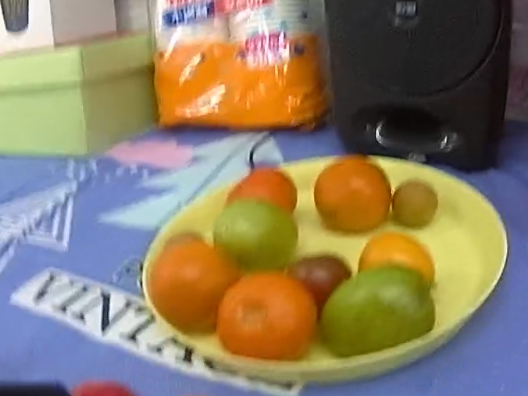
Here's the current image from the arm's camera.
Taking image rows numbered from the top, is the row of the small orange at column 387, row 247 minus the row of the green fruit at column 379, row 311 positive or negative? Negative.
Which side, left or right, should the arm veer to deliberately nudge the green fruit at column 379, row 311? Right.
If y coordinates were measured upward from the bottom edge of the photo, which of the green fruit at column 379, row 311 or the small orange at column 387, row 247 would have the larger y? The small orange.
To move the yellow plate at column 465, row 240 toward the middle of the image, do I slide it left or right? Left.
